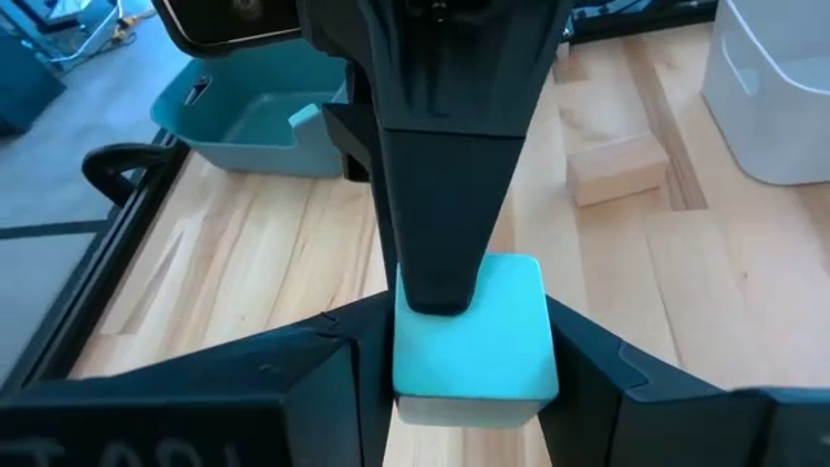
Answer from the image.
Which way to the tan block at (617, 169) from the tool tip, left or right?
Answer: Right.
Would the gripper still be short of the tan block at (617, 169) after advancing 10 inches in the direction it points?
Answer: No.
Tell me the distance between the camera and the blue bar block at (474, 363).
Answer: 3.2 inches.
